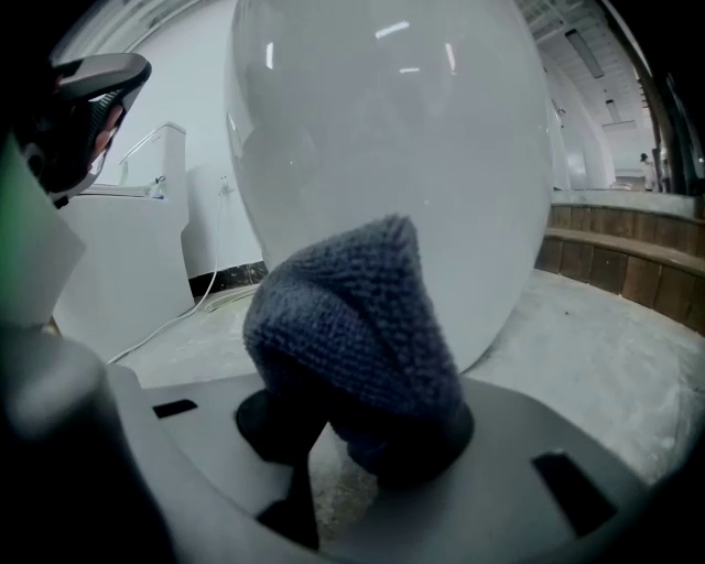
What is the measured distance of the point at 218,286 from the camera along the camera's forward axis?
60.5 cm

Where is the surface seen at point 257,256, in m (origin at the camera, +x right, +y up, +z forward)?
(-0.404, 0.093, 0.602)

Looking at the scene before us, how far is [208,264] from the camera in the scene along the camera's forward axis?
0.573 meters

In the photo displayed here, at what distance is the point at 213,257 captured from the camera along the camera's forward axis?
569 millimetres

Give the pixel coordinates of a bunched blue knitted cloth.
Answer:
[353,325]

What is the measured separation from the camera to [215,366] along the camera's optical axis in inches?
7.65

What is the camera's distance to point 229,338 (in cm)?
26.3

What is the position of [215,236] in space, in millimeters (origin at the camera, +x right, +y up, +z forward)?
(-589, 178, 549)

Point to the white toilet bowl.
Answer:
(386,143)

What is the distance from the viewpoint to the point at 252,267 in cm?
61.0

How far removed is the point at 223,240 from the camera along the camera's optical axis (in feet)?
1.838

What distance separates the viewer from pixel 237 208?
1.764ft

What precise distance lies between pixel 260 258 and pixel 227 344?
443mm
